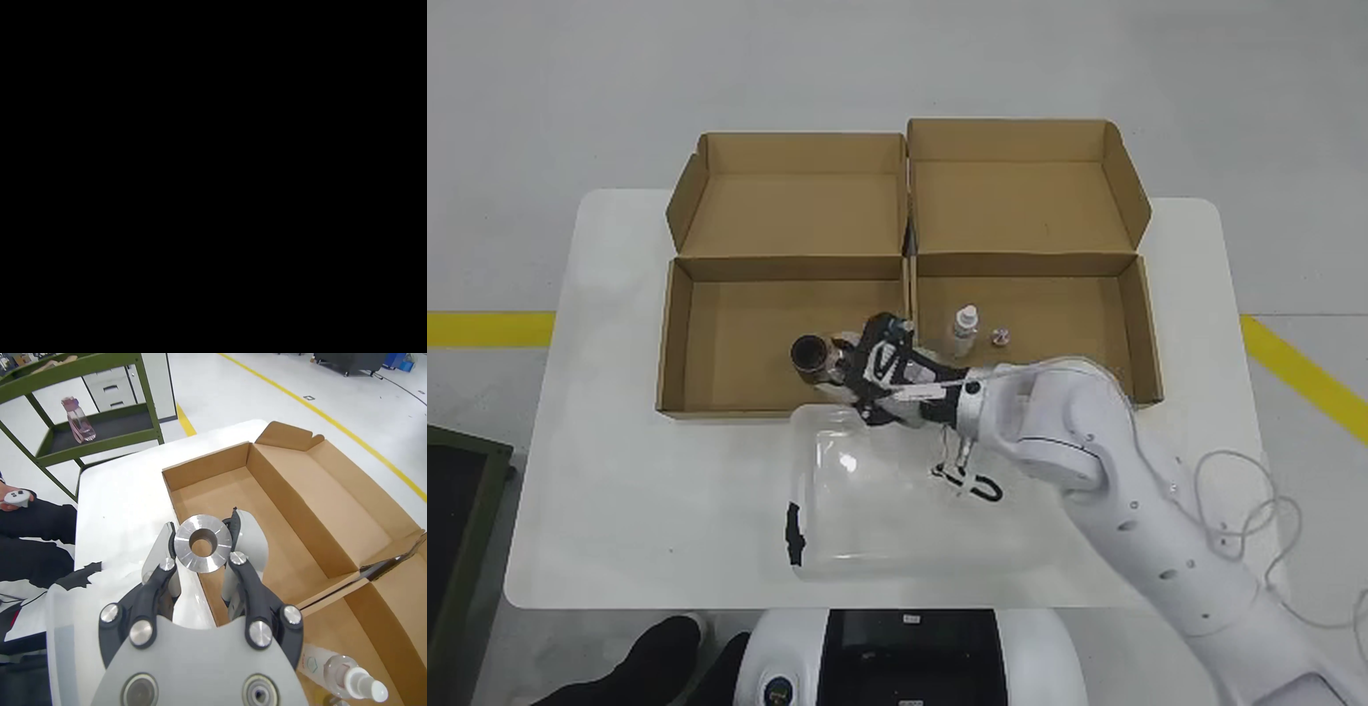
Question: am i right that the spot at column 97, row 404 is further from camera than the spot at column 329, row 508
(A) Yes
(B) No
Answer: A

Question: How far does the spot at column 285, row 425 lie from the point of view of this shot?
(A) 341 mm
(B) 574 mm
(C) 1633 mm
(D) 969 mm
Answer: A

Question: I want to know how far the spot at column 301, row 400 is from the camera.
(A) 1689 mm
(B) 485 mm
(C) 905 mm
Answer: A

